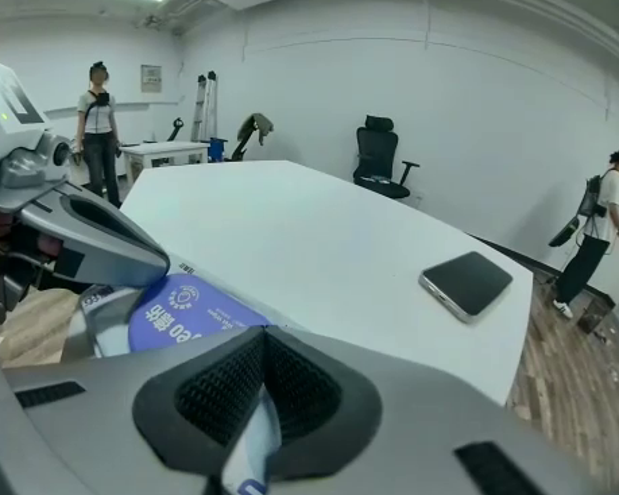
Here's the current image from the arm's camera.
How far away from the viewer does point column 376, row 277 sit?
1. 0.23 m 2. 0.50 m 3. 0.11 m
1.

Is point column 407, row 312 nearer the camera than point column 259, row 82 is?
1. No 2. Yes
2.

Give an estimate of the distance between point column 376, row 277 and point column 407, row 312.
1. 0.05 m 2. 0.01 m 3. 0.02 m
1.

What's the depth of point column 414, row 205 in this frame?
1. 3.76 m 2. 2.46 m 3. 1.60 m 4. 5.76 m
2.

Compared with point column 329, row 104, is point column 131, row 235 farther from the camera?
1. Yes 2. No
2.

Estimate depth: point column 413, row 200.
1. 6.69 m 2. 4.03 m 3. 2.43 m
3.

